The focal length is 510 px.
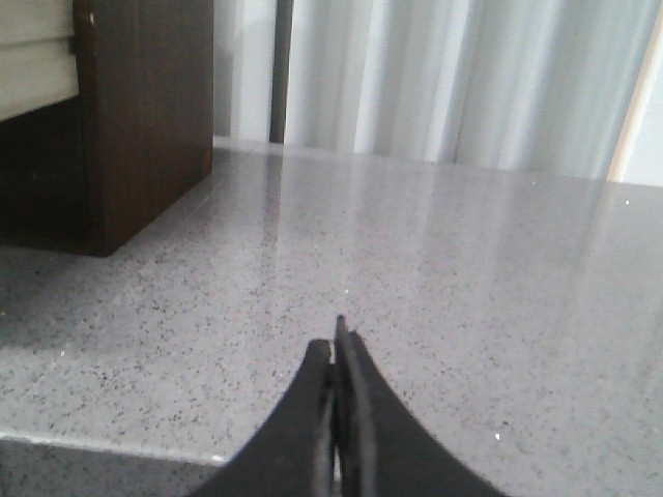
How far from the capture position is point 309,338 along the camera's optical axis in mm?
307

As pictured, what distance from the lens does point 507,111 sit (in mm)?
760

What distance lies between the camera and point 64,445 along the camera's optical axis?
8.55 inches

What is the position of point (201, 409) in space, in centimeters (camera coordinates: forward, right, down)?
(24.3, -6.0, 8.2)

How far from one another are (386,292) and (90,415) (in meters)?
0.21

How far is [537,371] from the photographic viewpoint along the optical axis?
0.985 feet

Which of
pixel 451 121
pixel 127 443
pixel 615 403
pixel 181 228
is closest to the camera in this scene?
pixel 127 443

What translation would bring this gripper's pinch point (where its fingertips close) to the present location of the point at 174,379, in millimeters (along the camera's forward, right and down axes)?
(144, -81, 41)

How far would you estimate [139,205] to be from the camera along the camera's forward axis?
41.3cm

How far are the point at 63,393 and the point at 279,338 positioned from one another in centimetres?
11.4

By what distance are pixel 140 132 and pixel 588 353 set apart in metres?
0.35

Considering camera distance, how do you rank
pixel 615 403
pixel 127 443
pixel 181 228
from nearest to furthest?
pixel 127 443 → pixel 615 403 → pixel 181 228

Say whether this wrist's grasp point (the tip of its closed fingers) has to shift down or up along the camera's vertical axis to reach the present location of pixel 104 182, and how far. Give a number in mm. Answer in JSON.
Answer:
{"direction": "up", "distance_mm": 69}

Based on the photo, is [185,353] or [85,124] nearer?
[185,353]

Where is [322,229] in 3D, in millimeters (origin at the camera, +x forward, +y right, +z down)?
(477, -5, -7)

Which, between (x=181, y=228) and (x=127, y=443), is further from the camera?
(x=181, y=228)

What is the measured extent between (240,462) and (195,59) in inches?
19.04

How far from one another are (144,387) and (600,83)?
2.412 feet

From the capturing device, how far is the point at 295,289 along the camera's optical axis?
1.187ft

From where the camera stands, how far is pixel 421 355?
0.30 metres

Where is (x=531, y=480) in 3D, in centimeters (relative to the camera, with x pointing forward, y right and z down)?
(22.4, 8.9, 10.7)

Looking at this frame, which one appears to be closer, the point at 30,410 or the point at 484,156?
the point at 30,410

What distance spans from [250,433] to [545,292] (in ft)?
0.88

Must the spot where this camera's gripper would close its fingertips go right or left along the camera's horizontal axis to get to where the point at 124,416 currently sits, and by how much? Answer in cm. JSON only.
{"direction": "left", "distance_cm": 9.6}

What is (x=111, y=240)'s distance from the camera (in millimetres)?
376

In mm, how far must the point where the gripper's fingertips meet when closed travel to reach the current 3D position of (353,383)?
28

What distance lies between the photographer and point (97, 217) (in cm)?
36.1
